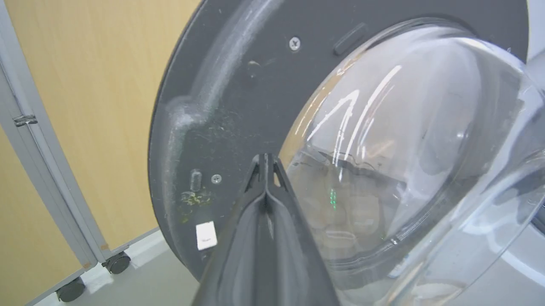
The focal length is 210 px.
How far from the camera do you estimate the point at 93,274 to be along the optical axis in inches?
23.66

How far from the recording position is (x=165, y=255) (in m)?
0.672

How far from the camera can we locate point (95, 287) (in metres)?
0.564

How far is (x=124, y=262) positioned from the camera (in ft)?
2.015

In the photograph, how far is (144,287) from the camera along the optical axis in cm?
57.7

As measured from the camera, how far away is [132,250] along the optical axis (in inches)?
26.40
